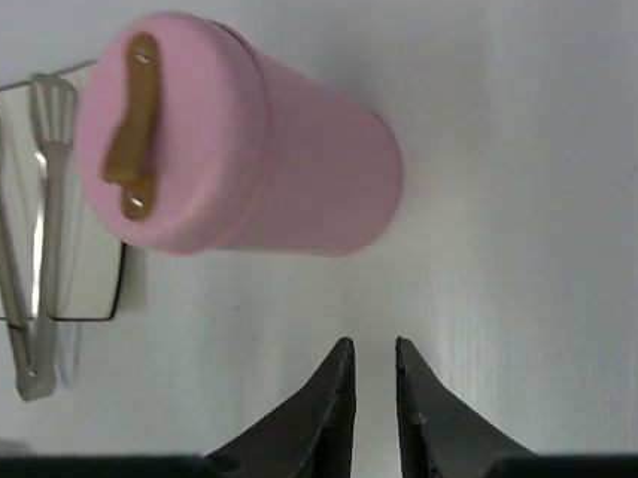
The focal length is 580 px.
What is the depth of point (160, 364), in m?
0.47
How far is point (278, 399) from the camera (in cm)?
41.8
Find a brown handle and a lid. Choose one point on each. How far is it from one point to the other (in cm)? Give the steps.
Brown handle: at (125, 169), depth ≈ 24.4 cm
Lid: at (172, 104), depth ≈ 24.4 cm
Gap across the image ≈ 3.3 cm
Depth gap = 24.4 − 24.4 = 0.0 cm
Total distance = √(gap across the image² + depth gap²) = √(3.3² + 0.0²) = 3.3 cm
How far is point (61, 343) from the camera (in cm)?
51.9
